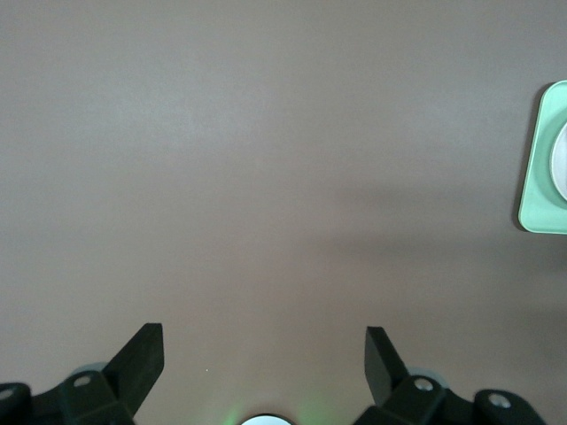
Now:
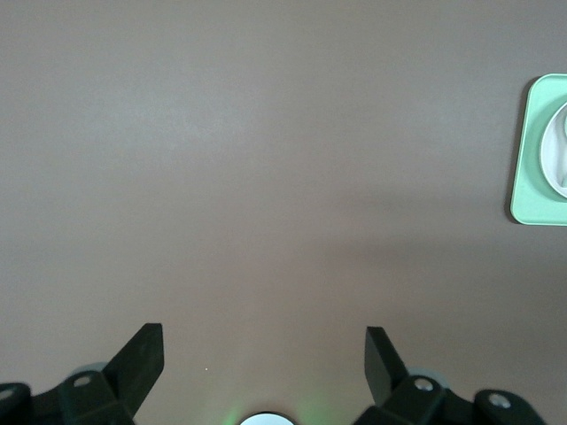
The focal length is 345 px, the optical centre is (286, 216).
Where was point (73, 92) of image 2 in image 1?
[75, 87]
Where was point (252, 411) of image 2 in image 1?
[251, 413]
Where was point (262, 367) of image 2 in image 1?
[263, 369]
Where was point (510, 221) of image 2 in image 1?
[517, 228]
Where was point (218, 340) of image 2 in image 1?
[219, 341]
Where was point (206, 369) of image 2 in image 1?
[207, 370]
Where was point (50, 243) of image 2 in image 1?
[51, 240]
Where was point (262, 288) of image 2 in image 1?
[265, 290]
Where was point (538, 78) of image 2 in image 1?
[551, 84]
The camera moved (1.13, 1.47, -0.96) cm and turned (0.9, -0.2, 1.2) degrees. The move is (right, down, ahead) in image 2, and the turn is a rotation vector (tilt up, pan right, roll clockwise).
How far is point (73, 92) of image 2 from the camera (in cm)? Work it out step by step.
Match in image 1: (75, 87)
Lens distortion: small
With the camera's turn undone = (75, 87) rotated by (-0.9, 0.2, -1.2) degrees = (75, 98)
Disparity in y = 98 - 92 = 6 px, too small to triangulate
Depth ~ 60.7 cm
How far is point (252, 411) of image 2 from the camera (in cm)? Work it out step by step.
Match in image 1: (251, 413)
Lens distortion: small
With the camera's turn undone = (251, 413) rotated by (-0.9, 0.2, -1.2) degrees = (256, 421)
Disparity in y = 421 - 411 = 10 px
Pixels from centre = 421 - 216 = 205 px
Depth = (focal length * move down - pixels from centre * move ahead) / disparity = (345 * 1.47 - 205 * (-0.96)) / 10 = (507.15 - (-196.8)) / 10 = 703.95 / 10 = 70.4 cm
